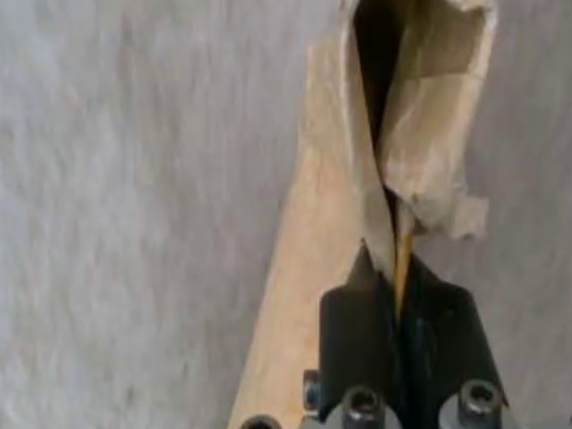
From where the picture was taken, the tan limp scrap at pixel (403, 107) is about 0.13 metres away.
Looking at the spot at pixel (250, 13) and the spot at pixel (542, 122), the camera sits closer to the spot at pixel (542, 122).
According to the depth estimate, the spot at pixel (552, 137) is 0.15 metres from the camera.
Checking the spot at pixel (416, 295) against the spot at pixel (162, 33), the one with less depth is the spot at pixel (416, 295).
